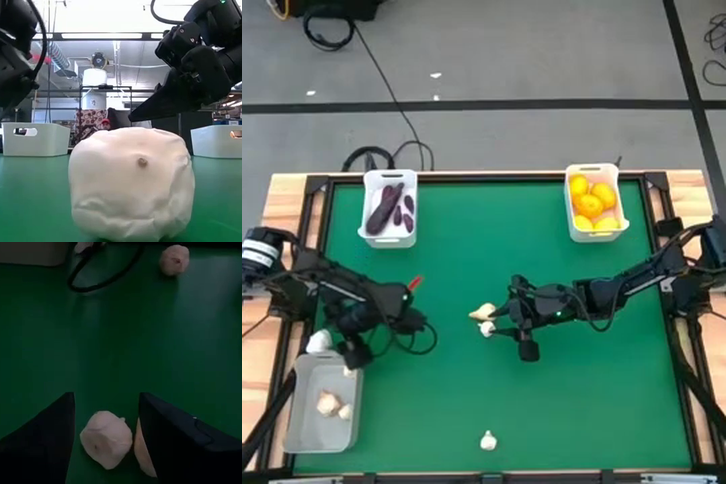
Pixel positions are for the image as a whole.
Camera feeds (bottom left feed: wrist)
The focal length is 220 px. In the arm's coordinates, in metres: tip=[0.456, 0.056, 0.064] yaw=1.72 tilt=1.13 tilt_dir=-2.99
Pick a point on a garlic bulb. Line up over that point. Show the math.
Garlic bulb: at (105, 439)
Spot straight below the gripper: (105, 438)
Gap right in the image ≈ 0.000 m
Gap up in the image ≈ 0.000 m
Image right, in the arm's axes = (cos(yaw), sin(yaw)) = (cos(1.72), sin(1.72)) = (-0.149, 0.989)
Image up, in the arm's axes = (-sin(yaw), cos(yaw)) = (-0.989, -0.149)
Move = gap right × image right + gap up × image up = 0.000 × (-0.149, 0.989) + 0.000 × (-0.989, -0.149) = (0.000, 0.000) m
New position = tip + move = (0.456, 0.056) + (0.000, 0.000) = (0.456, 0.056) m
Length of the move = √(0.000² + 0.000²) = 0.000 m
Lined up already (within 0.02 m)? 0.000 < 0.02, so yes
